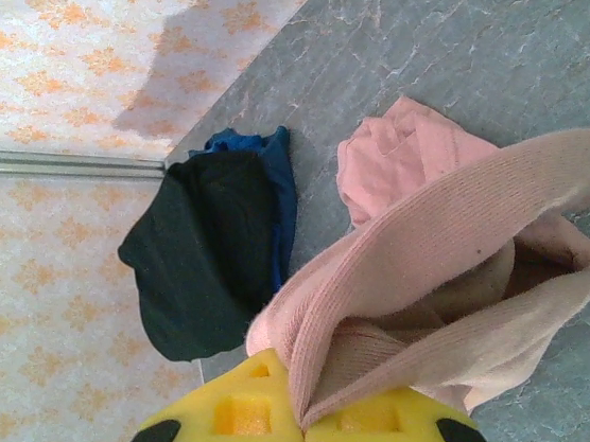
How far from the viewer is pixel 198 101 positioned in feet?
2.164

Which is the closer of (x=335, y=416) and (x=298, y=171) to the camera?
(x=335, y=416)

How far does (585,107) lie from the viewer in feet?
0.848

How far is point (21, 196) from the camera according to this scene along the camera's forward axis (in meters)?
0.704

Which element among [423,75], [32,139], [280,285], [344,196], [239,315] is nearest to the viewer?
[423,75]

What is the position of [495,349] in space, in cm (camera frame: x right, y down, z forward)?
(4.1, 2.6, 8.4)

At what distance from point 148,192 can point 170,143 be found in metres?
0.124

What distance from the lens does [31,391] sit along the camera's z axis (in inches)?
24.86

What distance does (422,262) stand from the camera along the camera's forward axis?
77 mm

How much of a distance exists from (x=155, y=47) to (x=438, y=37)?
13.97 inches

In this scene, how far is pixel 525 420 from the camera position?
0.293m

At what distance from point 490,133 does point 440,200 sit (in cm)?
26.8

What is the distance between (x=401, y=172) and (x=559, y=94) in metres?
0.123

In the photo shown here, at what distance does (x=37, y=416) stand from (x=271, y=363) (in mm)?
713

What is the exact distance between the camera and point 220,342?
18.97 inches

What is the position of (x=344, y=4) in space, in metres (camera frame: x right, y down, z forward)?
(0.051, -0.222, 0.420)

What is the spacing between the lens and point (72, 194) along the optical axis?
75.4 centimetres

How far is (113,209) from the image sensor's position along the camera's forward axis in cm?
78.9

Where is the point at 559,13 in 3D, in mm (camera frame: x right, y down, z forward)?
(176, -139, 268)

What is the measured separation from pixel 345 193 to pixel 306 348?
0.323m

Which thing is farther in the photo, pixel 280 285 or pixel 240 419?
pixel 280 285

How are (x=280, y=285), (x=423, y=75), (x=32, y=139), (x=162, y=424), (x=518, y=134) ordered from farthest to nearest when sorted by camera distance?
(x=32, y=139)
(x=280, y=285)
(x=423, y=75)
(x=518, y=134)
(x=162, y=424)

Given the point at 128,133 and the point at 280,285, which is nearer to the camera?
the point at 280,285
